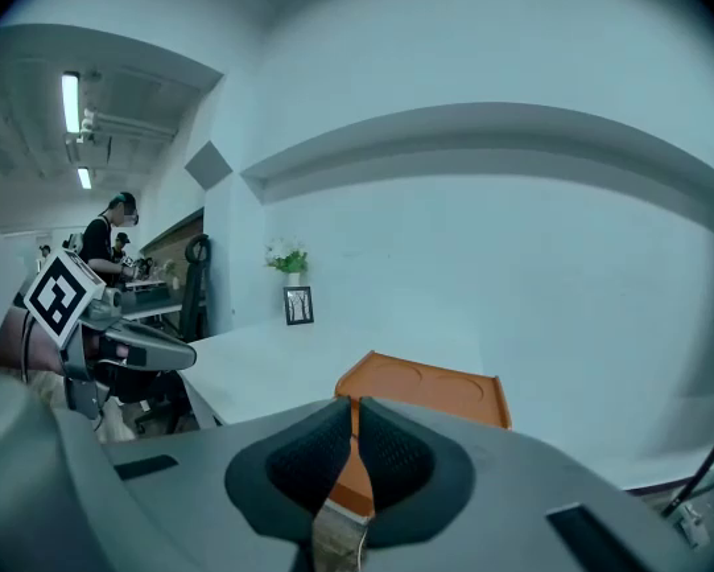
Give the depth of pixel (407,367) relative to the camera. 11.7 inches
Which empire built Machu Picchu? The Inca Empire built Machu Picchu.
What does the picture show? A gripper faces a white table with an orange tray, a small framed picture and a potted plant with white flowers, while people work in the background at left.
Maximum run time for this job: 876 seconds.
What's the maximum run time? The maximum run time is 876 seconds.
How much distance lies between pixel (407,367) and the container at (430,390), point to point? 2.4 inches
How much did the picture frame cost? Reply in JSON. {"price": null, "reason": "The photo doesn't show what it cost."}
